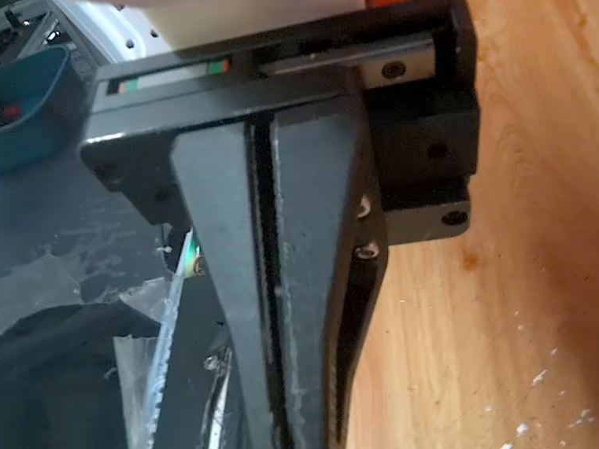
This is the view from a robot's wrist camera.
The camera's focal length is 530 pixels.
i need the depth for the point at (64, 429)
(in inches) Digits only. 16.4
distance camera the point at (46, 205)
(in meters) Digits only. 0.623
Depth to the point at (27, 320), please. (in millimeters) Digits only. 510
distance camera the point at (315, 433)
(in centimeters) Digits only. 10.3
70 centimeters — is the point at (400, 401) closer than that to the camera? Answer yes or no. yes
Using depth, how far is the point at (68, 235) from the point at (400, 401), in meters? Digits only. 0.398
